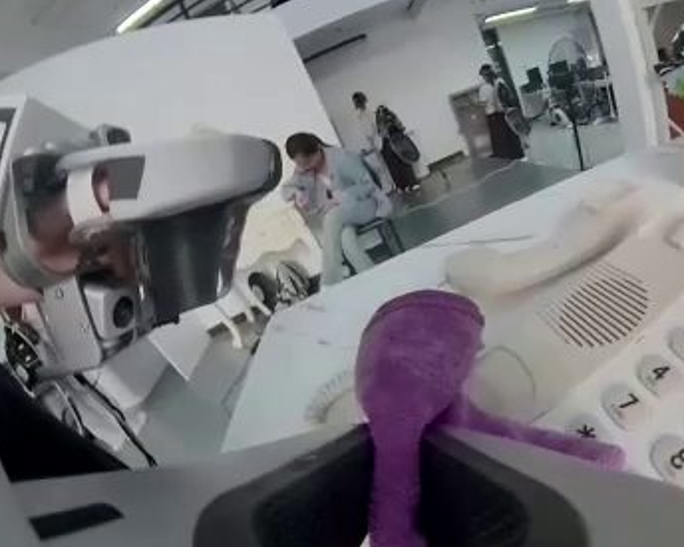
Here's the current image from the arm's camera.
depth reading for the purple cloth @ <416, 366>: 9 cm.
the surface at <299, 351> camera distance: 33 cm.
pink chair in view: No.
